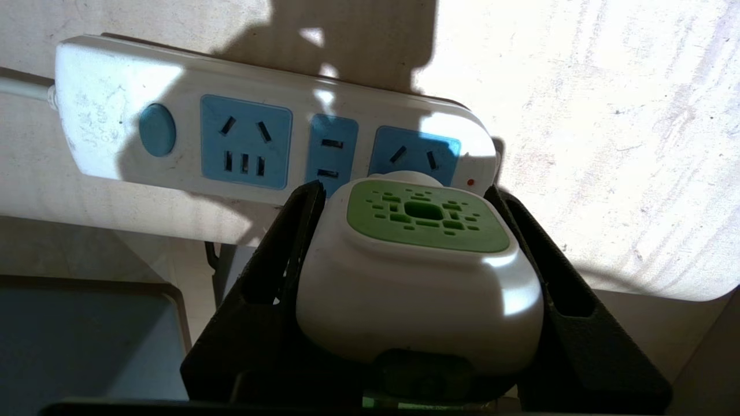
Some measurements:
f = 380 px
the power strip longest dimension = 15.8 centimetres
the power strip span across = 4.8 centimetres
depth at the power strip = 12.6 centimetres
